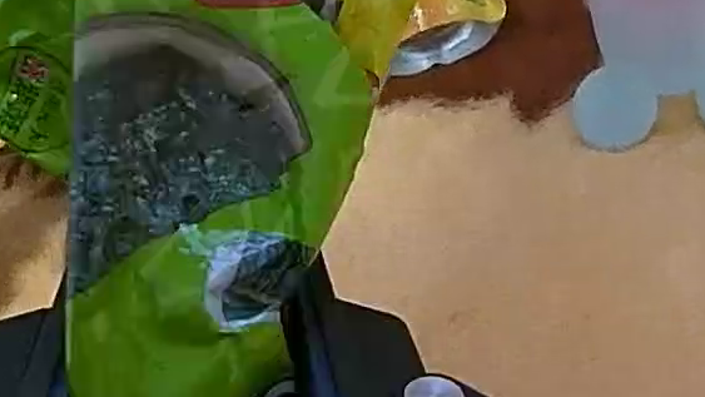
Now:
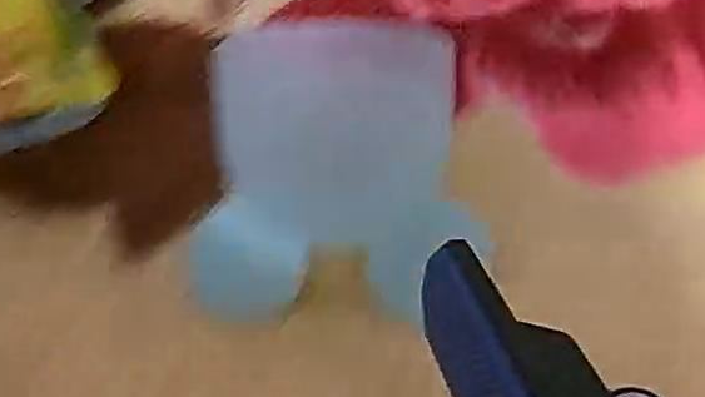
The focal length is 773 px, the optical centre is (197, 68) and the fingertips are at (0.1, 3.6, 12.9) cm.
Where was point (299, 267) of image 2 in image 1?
[652, 110]
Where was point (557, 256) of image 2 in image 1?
out of view
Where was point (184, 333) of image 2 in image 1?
[576, 158]
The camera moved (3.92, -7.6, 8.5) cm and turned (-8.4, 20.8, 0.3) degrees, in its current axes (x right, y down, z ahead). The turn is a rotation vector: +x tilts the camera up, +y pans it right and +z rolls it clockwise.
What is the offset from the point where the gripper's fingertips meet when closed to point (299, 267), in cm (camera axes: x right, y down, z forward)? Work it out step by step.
In image 1: (652, 110)
Lens distortion: large, but it has little effect on this depth
With the camera's turn undone = (652, 110) rotated by (8.4, -20.8, -0.3) degrees = (329, -4)
Parallax in y = -4 − 267 = -271 px
Pixels from centre = -4 − 68 = -72 px
Depth = (focal length × move down − pixels from centre × move ahead) / parallax = (773 × (-7.6) − (-72) × 8.5) / (-271) = (-5874.8 − (-612)) / (-271) = -5262.8 / (-271) = 19.4 cm
Right of the camera = (x − centre x) × depth / focal length = (299 − 197) × 19.4 / 773 = 2.6 cm
Down from the camera = (y − centre y) × depth / focal length = (267 − 68) × 19.4 / 773 = 5.0 cm
From the fingertips = (right, down, depth) − fingertips = (2.6, 5.0, 19.4) − (0.1, 3.6, 12.9) = (2.5, 1.4, 6.5) cm
Would closing now pinch that exact spot? no
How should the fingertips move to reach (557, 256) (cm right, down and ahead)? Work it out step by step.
In image 1: out of view, so can't triangulate
Depth by eye ≈ 18.1 cm
Right of the camera ≈ 9.4 cm
Down from the camera ≈ 4.9 cm
From the fingertips = (right, down, depth) − fingertips = (9.4, 4.9, 18.1) − (0.1, 3.6, 12.9) = (9.3, 1.3, 5.2) cm
Would closing now pinch that exact spot? no
